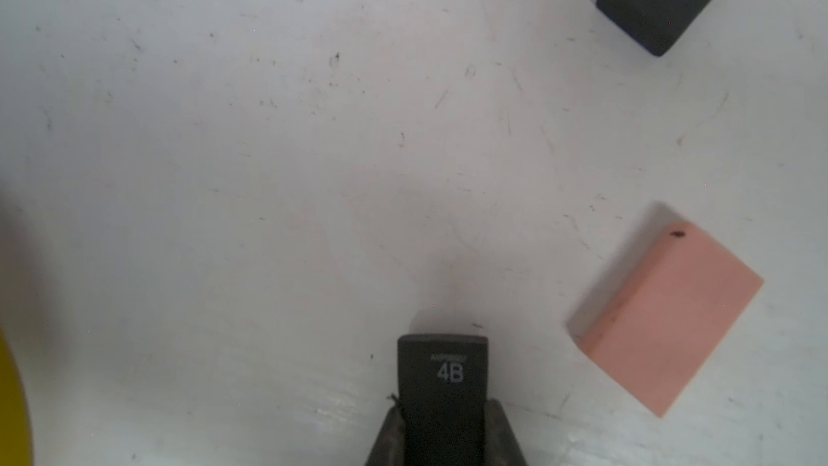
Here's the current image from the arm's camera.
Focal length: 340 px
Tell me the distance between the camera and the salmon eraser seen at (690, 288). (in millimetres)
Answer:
Maybe 90 mm.
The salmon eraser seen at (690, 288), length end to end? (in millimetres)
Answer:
43 mm, roughly.
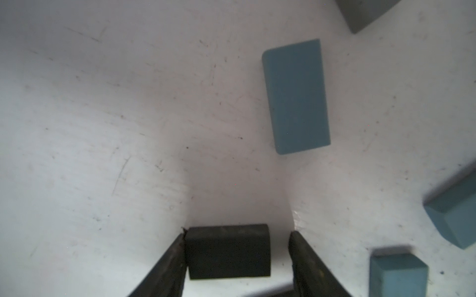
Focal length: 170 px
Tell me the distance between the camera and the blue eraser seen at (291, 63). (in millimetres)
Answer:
Maybe 71 mm.
